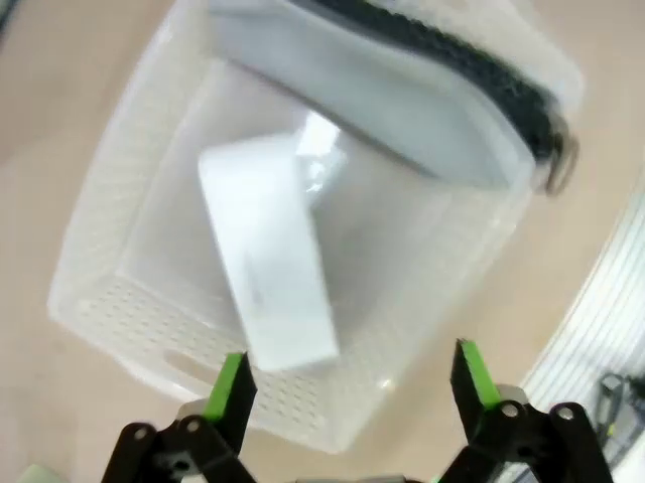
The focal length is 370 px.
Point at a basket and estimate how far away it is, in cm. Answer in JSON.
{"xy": [120, 301], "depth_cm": 22.7}
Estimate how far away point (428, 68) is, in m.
0.137
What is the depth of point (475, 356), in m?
0.122
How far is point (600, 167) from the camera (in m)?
0.253
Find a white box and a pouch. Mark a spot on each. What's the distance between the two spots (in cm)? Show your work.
White box: pixel (272, 252), depth ~ 18.7 cm
Pouch: pixel (373, 96), depth ~ 17.2 cm
Offset across the image ~ 9.4 cm
Depth offset = 18.7 - 17.2 = 1.5 cm
Distance = sqrt(offset across the image**2 + depth offset**2) = sqrt(9.4**2 + 1.5**2) = 9.5 cm
